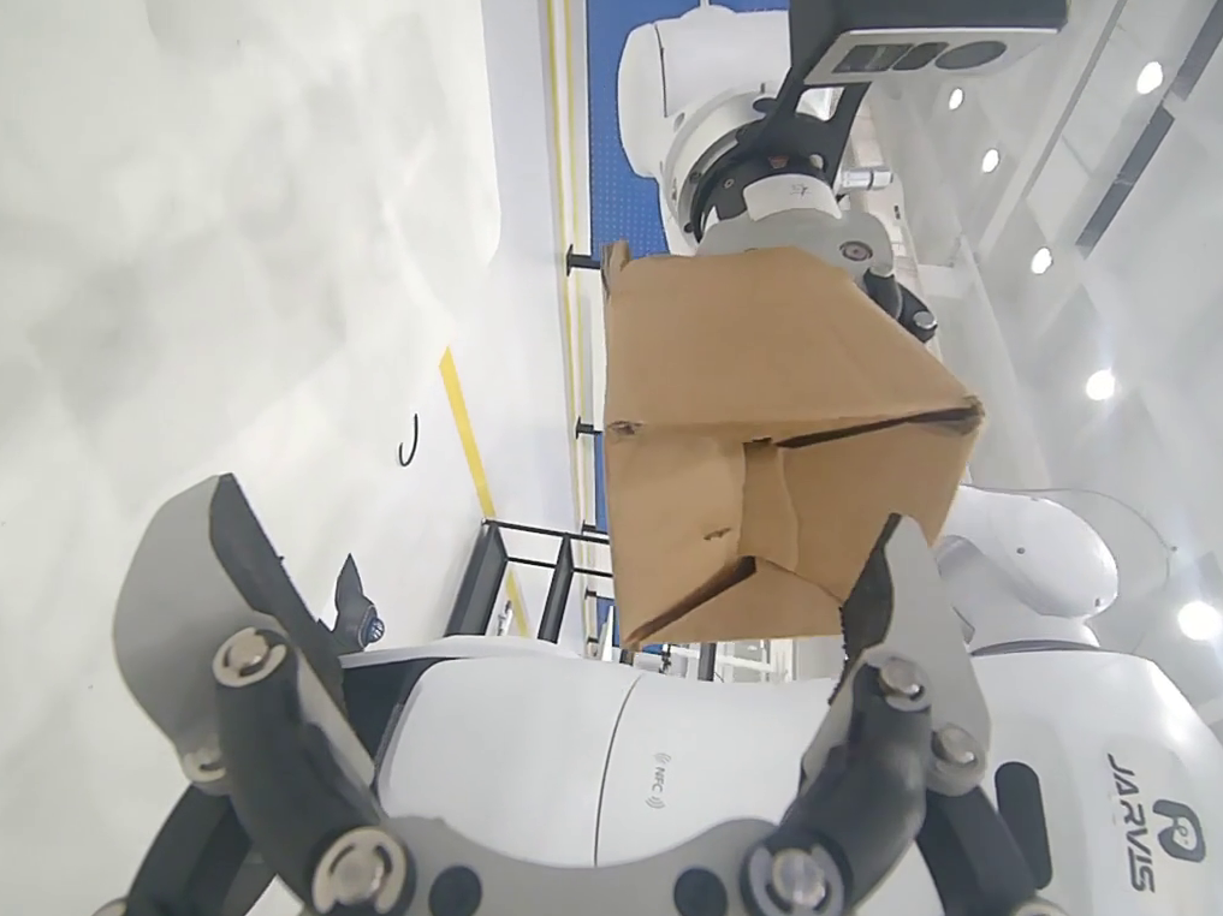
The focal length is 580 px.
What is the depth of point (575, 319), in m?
3.86
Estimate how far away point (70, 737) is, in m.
0.20
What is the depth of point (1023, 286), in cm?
478.4
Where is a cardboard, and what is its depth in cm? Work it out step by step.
Position in the image: (771, 416)
Edge pixels: (604, 445), (972, 445)
Apparent size = 972 − 604 = 368 px
True size ≈ 8.1 cm
Distance = focal length × true size / apparent size = 580 × 8.1 / 368 = 12.8 cm
